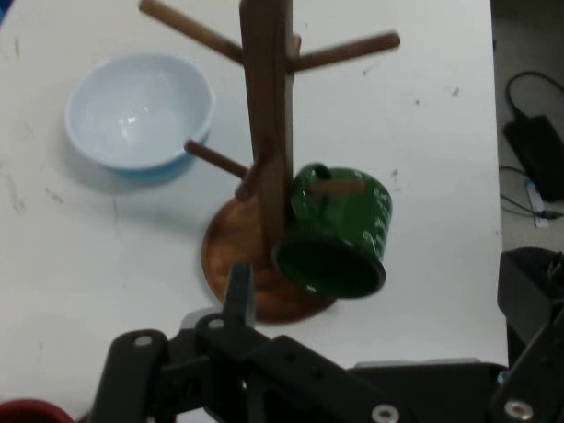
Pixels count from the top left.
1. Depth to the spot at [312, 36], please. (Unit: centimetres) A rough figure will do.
70 centimetres
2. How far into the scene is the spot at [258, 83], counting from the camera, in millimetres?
315 millimetres
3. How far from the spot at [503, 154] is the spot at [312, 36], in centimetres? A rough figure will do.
78 centimetres
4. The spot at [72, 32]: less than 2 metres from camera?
yes
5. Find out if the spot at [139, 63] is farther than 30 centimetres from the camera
yes
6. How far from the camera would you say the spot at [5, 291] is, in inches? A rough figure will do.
21 inches
